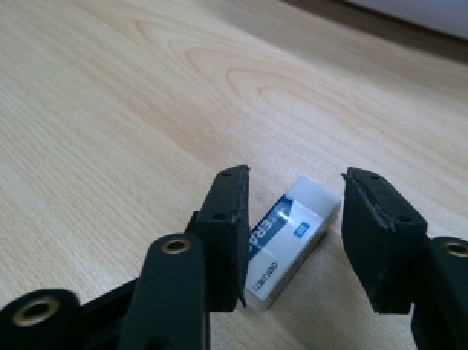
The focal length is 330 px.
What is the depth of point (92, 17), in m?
0.20
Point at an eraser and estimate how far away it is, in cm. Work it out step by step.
Location: (288, 237)
Edge pixels: (257, 223), (304, 258)
Span in the image = sqrt((304 - 257)^2 + (258 - 223)^2) = 59 px
Real span ≈ 1.9 cm
Depth = focal length * real span / span in the image = 330 * 1.9 / 59 = 10.6 cm
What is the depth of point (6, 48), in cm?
19.5
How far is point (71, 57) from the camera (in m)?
0.18
